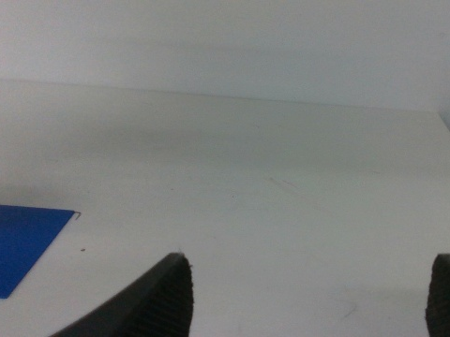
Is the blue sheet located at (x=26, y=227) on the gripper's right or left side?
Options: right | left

left

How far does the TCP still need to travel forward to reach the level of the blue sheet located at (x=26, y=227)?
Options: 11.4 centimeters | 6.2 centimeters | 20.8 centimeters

20.8 centimeters

